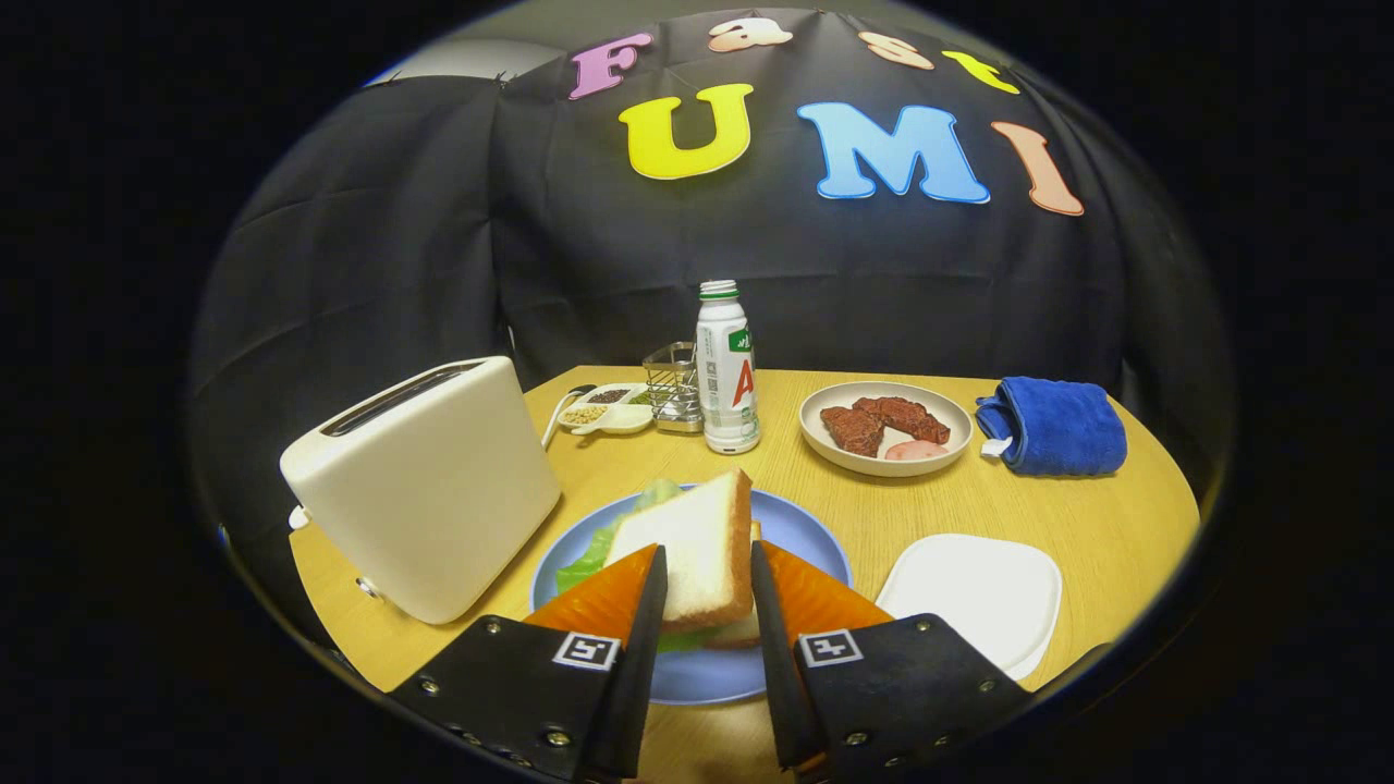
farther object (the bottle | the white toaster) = bottle
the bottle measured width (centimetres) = 5.6
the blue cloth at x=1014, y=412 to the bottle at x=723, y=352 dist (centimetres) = 32.4
